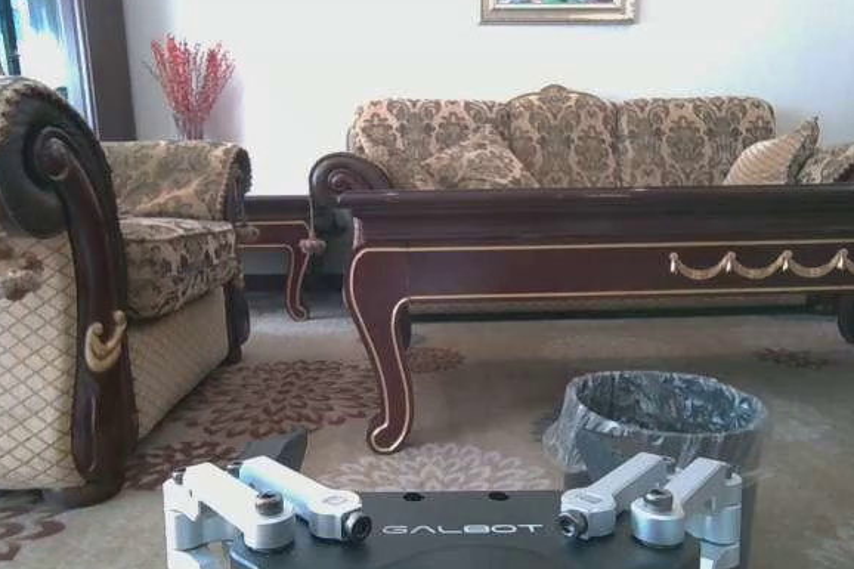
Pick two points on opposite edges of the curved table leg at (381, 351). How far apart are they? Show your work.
Actual size ~ 38.7 cm
Edge pixels: (371, 257), (393, 451)
Size in pixels = sqrt((393 - 371)**2 + (451 - 257)**2) = 195 px
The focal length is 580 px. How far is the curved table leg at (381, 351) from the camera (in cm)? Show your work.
Distance = focal length * actual size / size in pixels = 580 * 38.7 / 195 = 115.1 cm
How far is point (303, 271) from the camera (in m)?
2.33
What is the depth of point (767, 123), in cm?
274.9
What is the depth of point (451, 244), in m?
1.07
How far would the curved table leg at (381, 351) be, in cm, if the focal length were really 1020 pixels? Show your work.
Distance = focal length * actual size / size in pixels = 1020 * 38.7 / 195 = 202.4 cm
